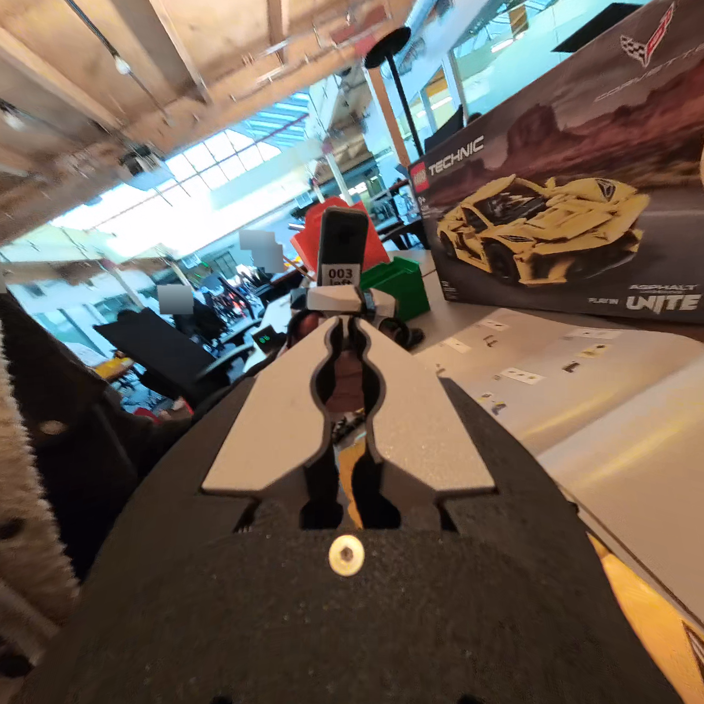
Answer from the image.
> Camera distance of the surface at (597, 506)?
6.8in
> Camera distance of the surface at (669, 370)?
9.4in
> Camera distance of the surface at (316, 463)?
2.7in
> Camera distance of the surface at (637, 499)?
6.7in
